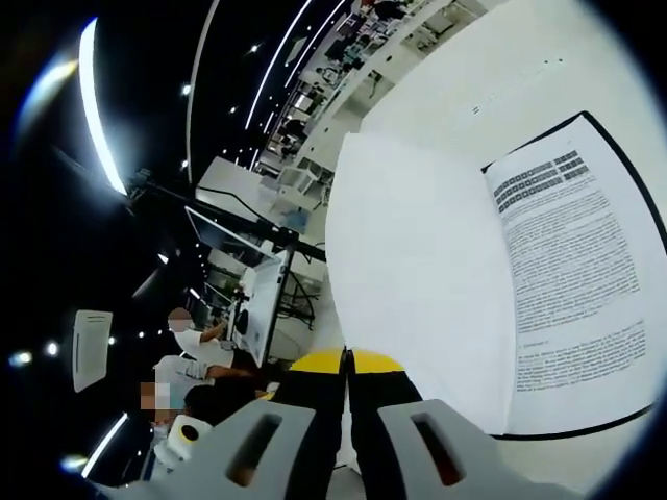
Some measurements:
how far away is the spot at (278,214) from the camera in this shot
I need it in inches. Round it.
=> 162 inches.
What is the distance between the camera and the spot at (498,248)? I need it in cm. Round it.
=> 19 centimeters.
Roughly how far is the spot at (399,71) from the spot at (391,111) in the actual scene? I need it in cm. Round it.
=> 156 centimeters.
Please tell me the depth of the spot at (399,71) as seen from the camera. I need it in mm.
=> 1484 millimeters.
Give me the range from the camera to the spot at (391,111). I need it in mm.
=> 623 millimeters.
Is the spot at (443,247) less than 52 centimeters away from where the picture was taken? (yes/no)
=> Yes.
